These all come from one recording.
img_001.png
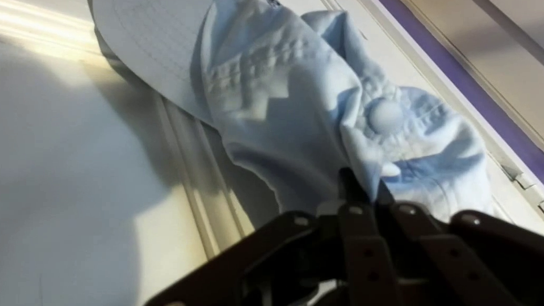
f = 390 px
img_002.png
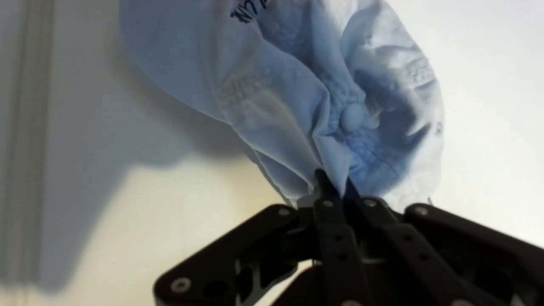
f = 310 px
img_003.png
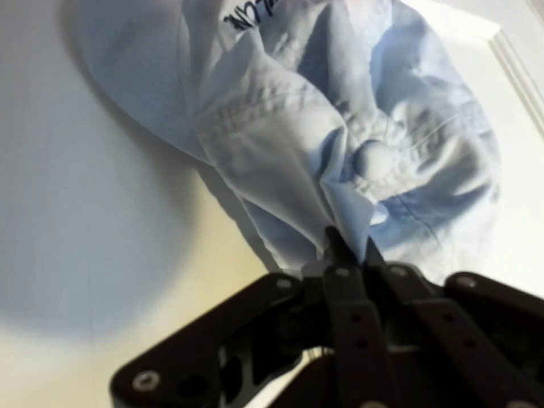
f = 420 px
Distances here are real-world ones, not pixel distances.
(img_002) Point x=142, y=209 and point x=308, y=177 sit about 5.7 inches from each other.
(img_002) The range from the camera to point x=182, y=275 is 3.5 inches.
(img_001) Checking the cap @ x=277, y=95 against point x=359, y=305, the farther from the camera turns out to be the cap @ x=277, y=95.
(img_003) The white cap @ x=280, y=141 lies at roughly 6.4 inches from the camera.
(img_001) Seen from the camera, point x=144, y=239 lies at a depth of 6.8 inches.
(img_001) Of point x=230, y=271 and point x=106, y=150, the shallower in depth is point x=230, y=271.
